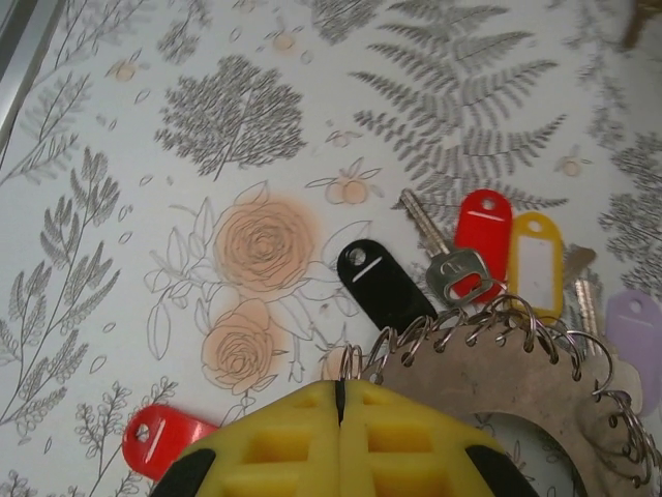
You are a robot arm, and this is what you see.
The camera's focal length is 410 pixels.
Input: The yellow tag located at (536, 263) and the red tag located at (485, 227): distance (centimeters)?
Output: Approx. 2.6 cm.
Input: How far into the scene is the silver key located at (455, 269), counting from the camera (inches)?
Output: Approx. 6.3 in.
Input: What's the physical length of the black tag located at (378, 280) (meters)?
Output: Approx. 0.039 m.
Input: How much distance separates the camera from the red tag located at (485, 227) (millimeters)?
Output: Approx. 167 mm.
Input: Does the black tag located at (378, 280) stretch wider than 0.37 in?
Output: Yes.
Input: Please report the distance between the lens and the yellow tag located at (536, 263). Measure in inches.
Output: Approx. 6.6 in.
